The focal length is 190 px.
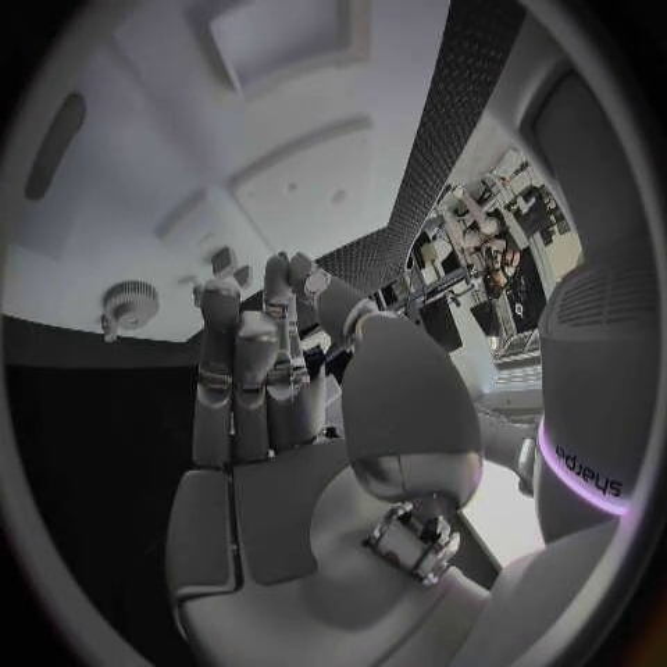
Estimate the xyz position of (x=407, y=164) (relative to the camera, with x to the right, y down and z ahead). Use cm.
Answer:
(8.8, -14.9, 16.5)

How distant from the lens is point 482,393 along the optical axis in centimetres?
267.6

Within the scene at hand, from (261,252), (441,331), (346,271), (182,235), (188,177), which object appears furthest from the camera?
(441,331)

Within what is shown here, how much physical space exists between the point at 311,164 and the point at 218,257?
0.109m

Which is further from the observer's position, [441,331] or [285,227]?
[441,331]

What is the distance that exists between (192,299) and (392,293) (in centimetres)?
199.8

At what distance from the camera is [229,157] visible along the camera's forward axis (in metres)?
0.091

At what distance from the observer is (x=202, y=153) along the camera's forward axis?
7.8 cm

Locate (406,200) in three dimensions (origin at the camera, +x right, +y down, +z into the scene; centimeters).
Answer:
(11.1, -14.9, 22.7)

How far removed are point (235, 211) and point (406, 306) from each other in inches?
45.36

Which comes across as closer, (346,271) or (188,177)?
(188,177)

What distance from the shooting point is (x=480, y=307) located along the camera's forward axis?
7.921 feet

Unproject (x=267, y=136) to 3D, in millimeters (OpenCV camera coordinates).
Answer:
(-40, -101, 92)

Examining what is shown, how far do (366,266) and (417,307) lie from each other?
88.6cm

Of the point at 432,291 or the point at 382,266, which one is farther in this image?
the point at 432,291

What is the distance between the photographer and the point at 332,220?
0.204 m

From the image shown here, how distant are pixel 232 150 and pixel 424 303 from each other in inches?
52.09

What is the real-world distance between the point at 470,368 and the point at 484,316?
0.837 meters

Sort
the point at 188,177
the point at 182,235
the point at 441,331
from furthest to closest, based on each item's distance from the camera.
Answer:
the point at 441,331
the point at 182,235
the point at 188,177

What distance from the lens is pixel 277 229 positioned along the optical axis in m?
0.177

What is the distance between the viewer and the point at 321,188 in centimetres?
15.2

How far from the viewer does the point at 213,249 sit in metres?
0.151

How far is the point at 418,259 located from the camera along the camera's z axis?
1.133m
